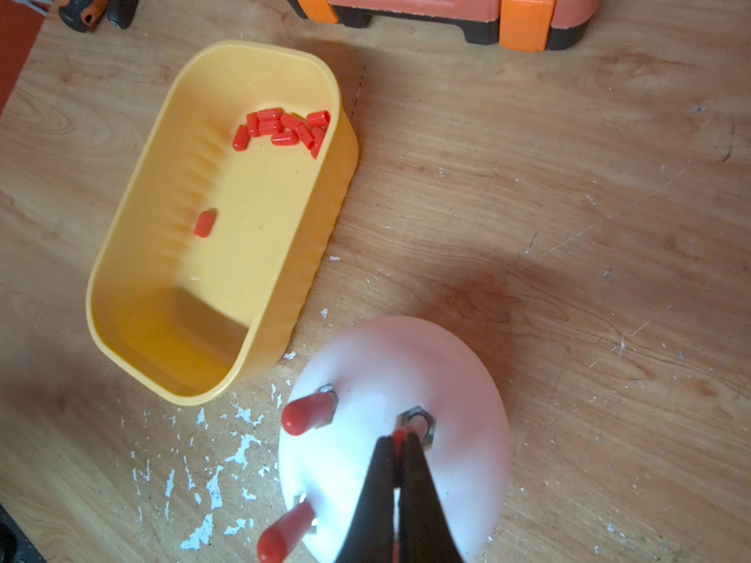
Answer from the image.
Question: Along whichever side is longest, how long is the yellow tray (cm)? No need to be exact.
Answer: It measures roughly 25cm.

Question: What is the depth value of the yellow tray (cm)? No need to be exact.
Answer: 30cm.

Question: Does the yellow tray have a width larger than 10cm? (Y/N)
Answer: Y.

